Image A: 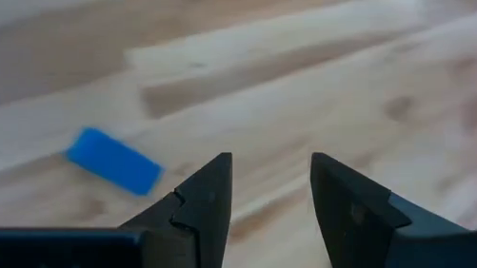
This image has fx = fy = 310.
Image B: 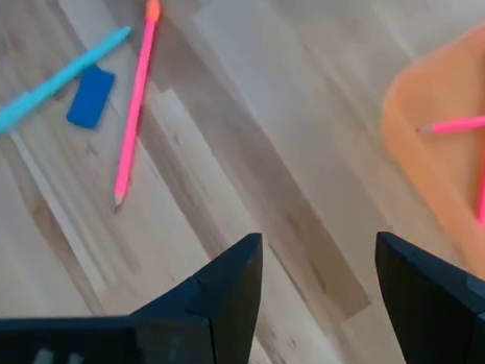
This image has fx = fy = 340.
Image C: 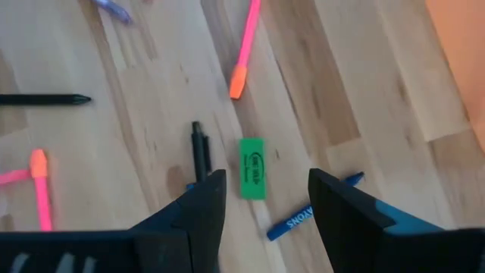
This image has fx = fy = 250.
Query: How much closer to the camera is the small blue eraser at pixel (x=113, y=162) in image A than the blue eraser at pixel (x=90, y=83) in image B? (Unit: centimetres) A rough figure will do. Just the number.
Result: 9
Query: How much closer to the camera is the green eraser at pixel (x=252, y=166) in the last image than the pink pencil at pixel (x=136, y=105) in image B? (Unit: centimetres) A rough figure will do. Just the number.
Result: 8
